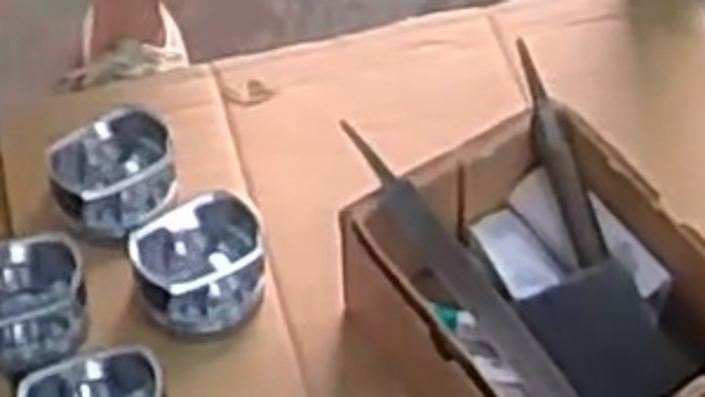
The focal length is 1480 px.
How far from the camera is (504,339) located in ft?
2.58

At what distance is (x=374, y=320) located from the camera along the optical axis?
83.3 centimetres

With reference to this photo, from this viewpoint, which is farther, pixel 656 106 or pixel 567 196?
pixel 656 106

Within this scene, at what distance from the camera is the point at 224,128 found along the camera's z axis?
94.7 cm

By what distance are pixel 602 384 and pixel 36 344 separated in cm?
31.3

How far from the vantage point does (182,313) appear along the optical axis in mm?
834

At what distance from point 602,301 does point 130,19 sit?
1.590 ft

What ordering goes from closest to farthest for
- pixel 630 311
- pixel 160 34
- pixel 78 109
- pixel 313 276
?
pixel 630 311
pixel 313 276
pixel 78 109
pixel 160 34

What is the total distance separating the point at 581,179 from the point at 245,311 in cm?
20.7

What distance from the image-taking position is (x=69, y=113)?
0.96 m

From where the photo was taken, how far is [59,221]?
0.89m

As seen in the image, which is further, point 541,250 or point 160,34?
point 160,34

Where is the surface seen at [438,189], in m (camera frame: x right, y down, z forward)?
(0.047, -0.005, 0.813)

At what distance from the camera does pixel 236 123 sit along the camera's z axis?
94.7 centimetres

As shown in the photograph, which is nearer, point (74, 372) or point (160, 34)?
point (74, 372)

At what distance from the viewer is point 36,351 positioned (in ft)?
2.72

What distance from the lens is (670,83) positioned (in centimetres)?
96.2

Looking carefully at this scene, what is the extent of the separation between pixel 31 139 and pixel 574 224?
0.35 m

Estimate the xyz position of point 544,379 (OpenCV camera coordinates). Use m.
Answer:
(0.101, 0.095, 0.780)

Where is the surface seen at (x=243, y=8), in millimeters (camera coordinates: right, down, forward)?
(-95, -166, 1285)

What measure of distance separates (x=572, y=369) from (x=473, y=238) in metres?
0.10

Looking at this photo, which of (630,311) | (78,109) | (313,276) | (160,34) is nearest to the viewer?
(630,311)

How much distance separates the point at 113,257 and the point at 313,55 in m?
0.19
